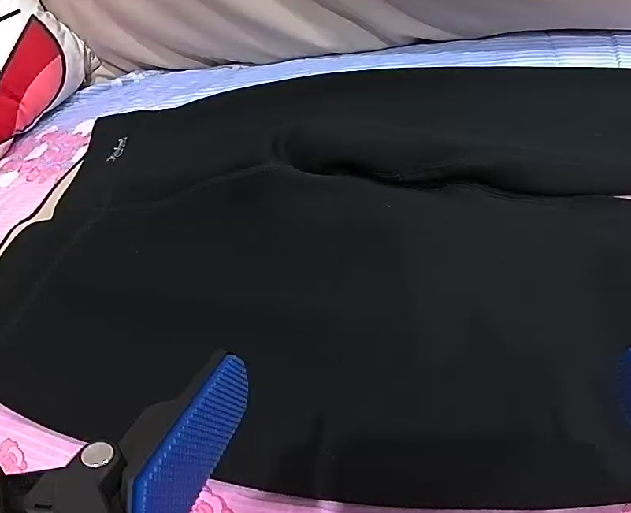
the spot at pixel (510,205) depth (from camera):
271 millimetres.
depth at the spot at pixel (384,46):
515 millimetres.
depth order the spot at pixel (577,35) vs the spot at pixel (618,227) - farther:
The spot at pixel (577,35).
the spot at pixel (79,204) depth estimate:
398 millimetres.
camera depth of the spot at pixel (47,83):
596 millimetres.
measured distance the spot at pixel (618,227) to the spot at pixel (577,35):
328 millimetres.
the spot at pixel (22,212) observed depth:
455 millimetres.
